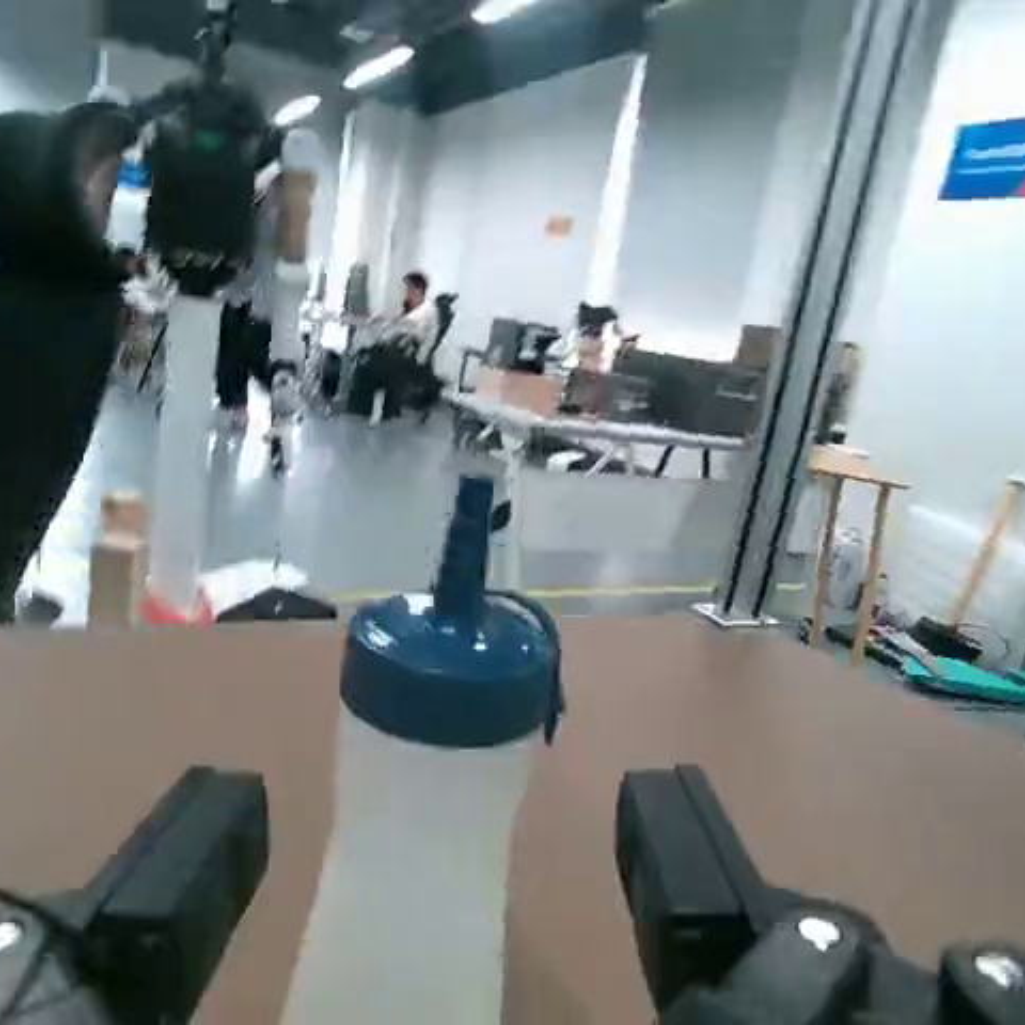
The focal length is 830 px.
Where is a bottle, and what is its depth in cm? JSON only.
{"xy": [453, 703], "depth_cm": 18.5}
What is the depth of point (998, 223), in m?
3.248
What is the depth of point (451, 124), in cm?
615.5
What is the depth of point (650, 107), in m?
5.759
